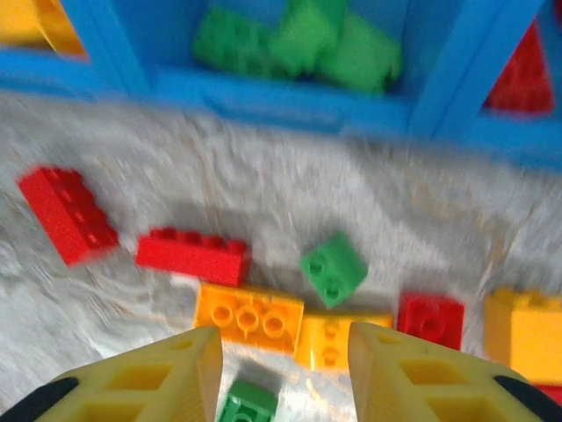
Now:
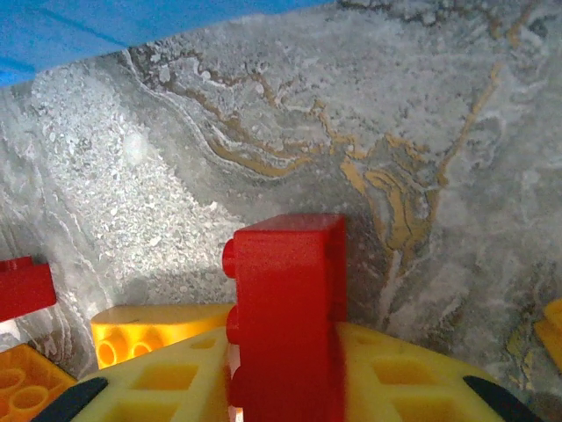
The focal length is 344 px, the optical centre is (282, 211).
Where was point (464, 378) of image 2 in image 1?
on the gripper
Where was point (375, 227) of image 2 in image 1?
[480, 251]
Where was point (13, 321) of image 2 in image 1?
[197, 277]
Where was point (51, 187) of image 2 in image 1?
[272, 191]
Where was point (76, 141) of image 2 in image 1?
[305, 169]
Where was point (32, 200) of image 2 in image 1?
[249, 196]
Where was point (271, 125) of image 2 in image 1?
[441, 196]
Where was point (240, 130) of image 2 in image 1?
[424, 194]
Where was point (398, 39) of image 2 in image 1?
[505, 178]
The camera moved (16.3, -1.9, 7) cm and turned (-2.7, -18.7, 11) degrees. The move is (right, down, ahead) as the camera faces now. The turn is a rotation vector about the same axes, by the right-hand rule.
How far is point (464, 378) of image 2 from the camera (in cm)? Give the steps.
In image 1: it moves with the camera, so can't triangulate
Depth ≈ 6.2 cm
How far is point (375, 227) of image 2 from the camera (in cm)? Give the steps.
In image 1: (480, 251)
Lens distortion: small
Without the rotation = (480, 251) rotated by (2.7, 18.7, -11) degrees = (675, 181)
Parallax in x = 675 − 375 = 300 px
Pixels from centre = 675 − 282 = 393 px
Depth = (focal length × move right − pixels from centre × move ahead) ÷ parallax = (344 × 16.3 − 393 × 7) ÷ 300 = (5607.2 − 2751) ÷ 300 = 2856.2 ÷ 300 = 9.5 cm
